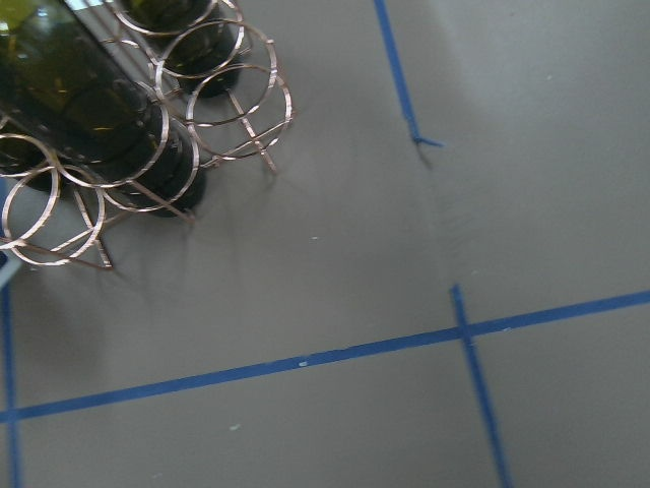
direct distance the surface at (8, 443)–the surface at (221, 250):
24.9 cm.
depth reading for the surface at (392, 452):
37.5 cm.
viewer distance to the surface at (366, 21):
46.1 cm.
estimated depth of the surface at (382, 235):
41.5 cm.
straight-line distance the surface at (556, 372) to the surface at (382, 235):
17.7 cm.
the surface at (8, 443) observed depth:
40.8 cm.
depth reading for the surface at (385, 421):
38.0 cm.
distance from camera to the surface at (221, 250):
42.6 cm.
